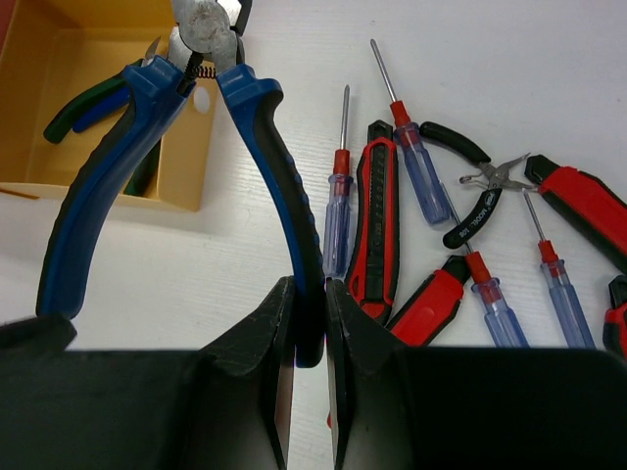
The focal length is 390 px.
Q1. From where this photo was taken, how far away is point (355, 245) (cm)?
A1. Approx. 29.7 centimetres.

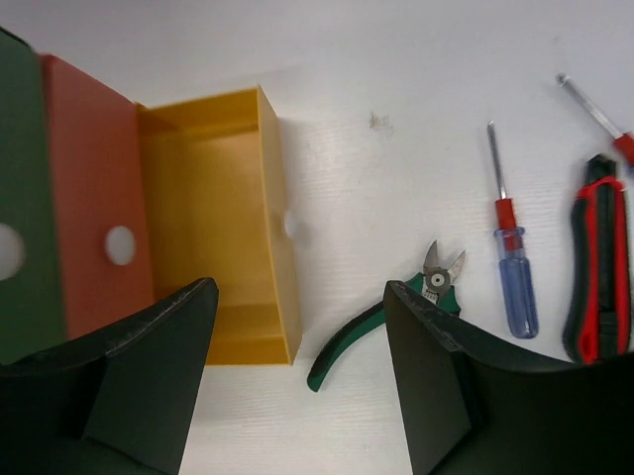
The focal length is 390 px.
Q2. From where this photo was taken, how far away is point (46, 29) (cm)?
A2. Approx. 33.7 centimetres.

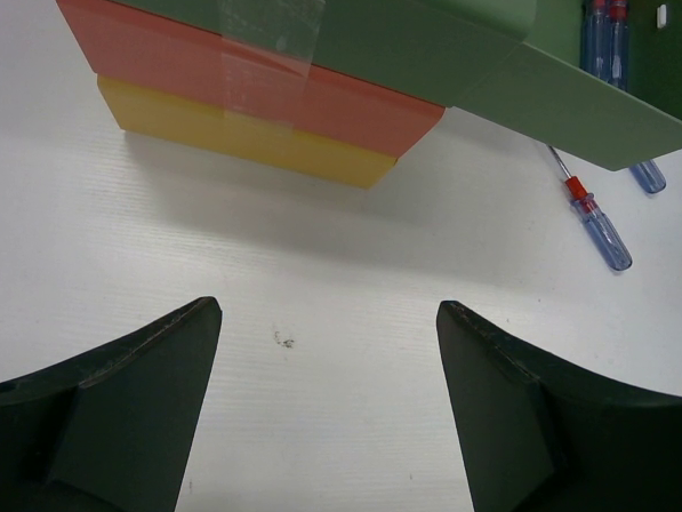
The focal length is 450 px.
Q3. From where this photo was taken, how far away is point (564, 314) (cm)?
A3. Approx. 40.6 centimetres.

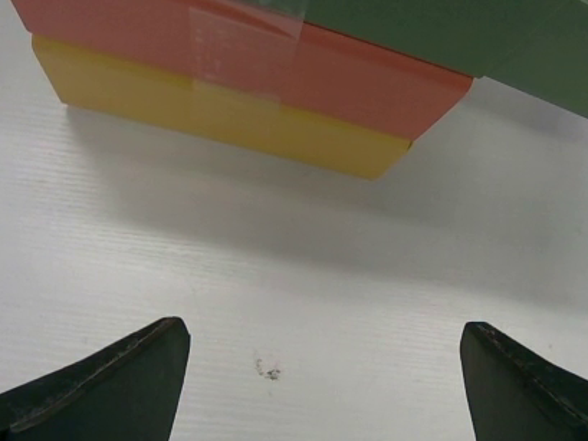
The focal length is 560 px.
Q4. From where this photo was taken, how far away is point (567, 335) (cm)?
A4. Approx. 37.4 centimetres.

